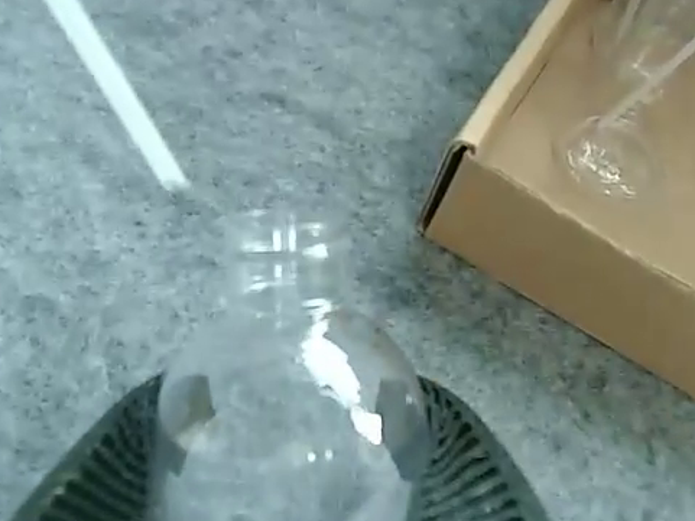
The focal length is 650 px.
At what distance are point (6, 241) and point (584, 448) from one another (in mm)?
163

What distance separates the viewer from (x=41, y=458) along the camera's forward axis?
0.489 ft

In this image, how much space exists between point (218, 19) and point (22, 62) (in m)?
0.066

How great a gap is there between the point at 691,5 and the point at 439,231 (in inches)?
5.75

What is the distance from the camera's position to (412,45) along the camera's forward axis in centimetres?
23.5

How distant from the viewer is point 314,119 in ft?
0.693

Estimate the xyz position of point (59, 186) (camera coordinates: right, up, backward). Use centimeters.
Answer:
(-8.3, 2.1, -18.4)

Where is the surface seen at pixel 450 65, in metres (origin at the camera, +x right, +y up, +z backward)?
(0.036, 0.069, -0.233)

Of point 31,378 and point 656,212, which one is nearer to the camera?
point 31,378

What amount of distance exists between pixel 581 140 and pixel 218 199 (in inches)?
4.85

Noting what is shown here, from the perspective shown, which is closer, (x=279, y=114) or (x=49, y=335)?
(x=49, y=335)

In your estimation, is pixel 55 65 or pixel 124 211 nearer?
pixel 124 211

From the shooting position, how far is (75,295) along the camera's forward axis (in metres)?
0.169

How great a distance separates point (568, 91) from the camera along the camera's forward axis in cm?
23.4

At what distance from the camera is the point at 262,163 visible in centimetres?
19.9

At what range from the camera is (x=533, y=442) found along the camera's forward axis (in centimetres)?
17.1

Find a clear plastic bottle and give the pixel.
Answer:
(289, 419)

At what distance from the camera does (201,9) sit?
22.7cm
